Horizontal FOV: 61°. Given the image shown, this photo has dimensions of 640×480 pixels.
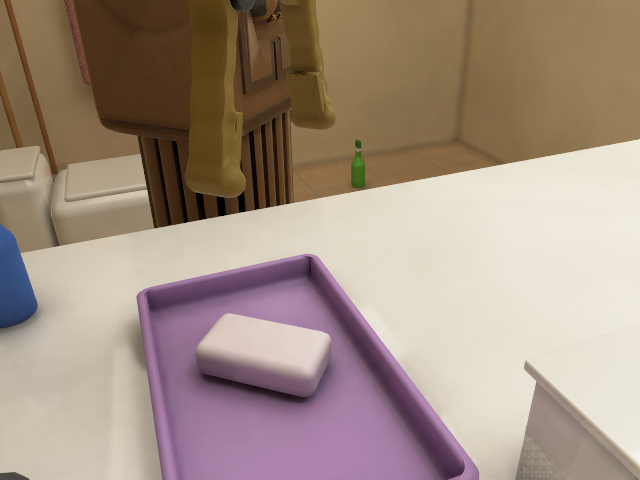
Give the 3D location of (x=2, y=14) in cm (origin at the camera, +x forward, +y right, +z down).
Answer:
(238.8, -140.4, -99.7)

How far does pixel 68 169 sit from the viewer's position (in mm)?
2215

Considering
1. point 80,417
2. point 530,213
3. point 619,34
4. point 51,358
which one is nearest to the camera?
point 80,417

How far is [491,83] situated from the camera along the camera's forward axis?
10.285ft

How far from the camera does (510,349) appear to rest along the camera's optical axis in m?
0.415

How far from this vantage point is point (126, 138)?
281.1cm

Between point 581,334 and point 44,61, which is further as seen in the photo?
point 44,61

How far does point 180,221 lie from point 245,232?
371mm

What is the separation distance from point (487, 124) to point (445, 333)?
304.9 centimetres

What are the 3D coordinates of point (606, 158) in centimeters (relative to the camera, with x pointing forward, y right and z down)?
(76.2, 40.4, -11.5)

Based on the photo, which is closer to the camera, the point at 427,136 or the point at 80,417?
the point at 80,417

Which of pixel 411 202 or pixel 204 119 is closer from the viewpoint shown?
pixel 204 119

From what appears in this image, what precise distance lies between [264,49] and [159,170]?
0.878ft

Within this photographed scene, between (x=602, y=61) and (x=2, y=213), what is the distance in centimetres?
252.9

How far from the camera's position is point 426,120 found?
11.212 feet

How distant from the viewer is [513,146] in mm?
3063

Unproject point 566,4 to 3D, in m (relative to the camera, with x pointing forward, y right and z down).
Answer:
(2.524, 1.152, -1.100)

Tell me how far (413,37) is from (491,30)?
43.4 cm

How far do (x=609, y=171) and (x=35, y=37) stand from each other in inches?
101.20

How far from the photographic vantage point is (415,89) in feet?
10.798

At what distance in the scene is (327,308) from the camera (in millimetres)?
454

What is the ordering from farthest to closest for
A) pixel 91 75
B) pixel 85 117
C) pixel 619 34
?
1. pixel 85 117
2. pixel 619 34
3. pixel 91 75

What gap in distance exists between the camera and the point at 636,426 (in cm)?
23.4
